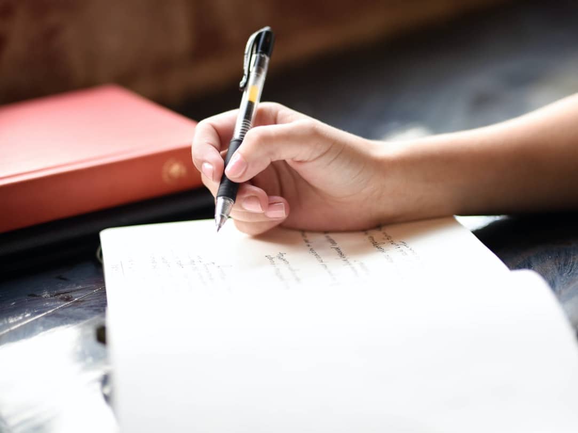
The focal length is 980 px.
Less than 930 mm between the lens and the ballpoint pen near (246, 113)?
yes
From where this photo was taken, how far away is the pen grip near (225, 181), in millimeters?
617 mm
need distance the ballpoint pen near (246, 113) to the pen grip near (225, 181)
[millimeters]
56 mm
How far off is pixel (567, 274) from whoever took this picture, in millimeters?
590 mm
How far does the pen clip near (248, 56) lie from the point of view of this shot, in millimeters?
669 mm
